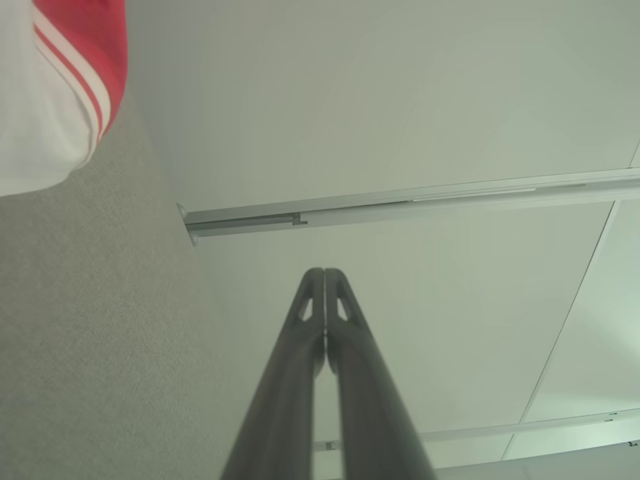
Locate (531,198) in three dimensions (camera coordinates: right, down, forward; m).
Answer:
(0.484, -0.096, 0.730)

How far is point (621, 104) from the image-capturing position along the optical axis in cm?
63.8

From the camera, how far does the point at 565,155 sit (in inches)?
27.03

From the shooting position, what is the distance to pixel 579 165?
0.698 metres

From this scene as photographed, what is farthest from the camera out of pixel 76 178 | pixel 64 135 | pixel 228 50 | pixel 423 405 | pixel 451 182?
pixel 423 405

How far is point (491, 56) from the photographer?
591 millimetres

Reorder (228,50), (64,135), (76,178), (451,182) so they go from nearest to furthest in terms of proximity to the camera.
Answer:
(64,135) < (76,178) < (228,50) < (451,182)

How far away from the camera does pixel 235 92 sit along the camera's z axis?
604 mm

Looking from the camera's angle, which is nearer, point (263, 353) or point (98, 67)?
point (98, 67)

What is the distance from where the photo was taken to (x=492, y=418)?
112.1 cm

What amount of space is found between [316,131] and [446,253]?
0.429m

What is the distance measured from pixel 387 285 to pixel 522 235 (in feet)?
1.146

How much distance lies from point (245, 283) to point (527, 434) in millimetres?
1225

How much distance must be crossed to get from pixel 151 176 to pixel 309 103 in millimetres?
370

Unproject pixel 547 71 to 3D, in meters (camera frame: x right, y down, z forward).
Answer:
(0.431, -0.321, 0.606)

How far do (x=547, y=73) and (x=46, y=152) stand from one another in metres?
0.775

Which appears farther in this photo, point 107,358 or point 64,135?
point 107,358

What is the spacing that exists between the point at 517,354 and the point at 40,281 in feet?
3.788

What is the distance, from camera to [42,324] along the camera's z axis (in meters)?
0.175

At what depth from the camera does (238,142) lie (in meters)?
0.647

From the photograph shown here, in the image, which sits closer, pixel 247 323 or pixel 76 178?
pixel 76 178

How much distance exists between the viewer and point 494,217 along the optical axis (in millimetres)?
756

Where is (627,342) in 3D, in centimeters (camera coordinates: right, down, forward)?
(99.1, 32.9, 97.4)
